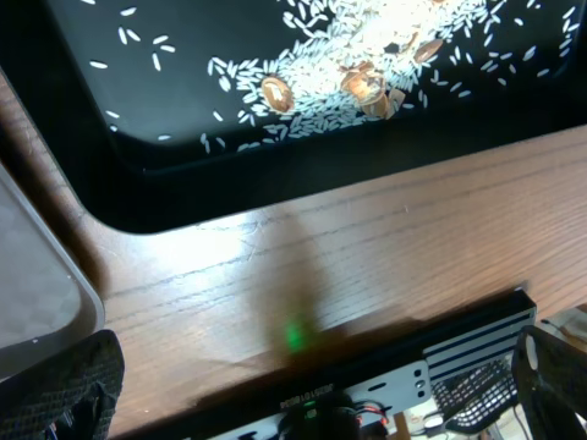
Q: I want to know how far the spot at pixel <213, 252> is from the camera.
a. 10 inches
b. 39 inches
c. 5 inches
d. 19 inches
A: a
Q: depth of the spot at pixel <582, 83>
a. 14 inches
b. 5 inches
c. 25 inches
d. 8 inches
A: d
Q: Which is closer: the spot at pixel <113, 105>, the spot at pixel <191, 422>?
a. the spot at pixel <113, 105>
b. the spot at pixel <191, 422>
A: a
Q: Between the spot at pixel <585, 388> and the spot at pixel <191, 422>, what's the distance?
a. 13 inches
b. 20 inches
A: a
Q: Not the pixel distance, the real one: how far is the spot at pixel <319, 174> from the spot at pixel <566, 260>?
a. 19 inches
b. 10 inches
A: b
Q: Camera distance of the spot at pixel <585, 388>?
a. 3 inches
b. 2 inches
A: a
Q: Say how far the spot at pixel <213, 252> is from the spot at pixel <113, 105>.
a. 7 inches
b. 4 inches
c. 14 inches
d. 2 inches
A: b
